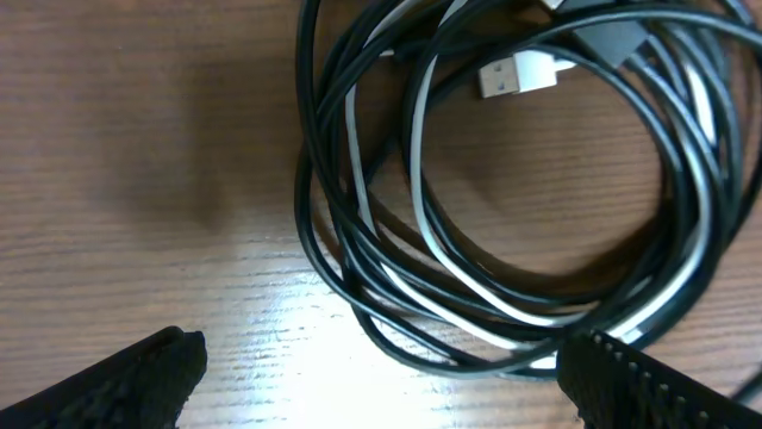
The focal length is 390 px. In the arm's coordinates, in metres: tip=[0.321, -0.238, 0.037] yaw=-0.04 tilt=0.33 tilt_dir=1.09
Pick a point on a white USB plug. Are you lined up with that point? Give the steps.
White USB plug: at (518, 78)
Where the gripper would land: (365, 297)
Gap right in the image ~ 0.051 m
Gap up in the image ~ 0.073 m
Image right, in the arm's axes = (cos(yaw), sin(yaw)) = (cos(-0.04), sin(-0.04)) = (0.999, -0.040)
Image up, in the arm's axes = (-sin(yaw), cos(yaw)) = (0.040, 0.999)
Move = gap right * image right + gap up * image up = 0.051 * (0.999, -0.040) + 0.073 * (0.040, 0.999) = (0.054, 0.071) m
Goal = tip + move = (0.321, -0.238) + (0.054, 0.071) = (0.375, -0.167) m
Length of the move = sqrt(0.054**2 + 0.071**2) = 0.089 m
Lined up (within 0.02 m)? 0.089 >= 0.02, so no
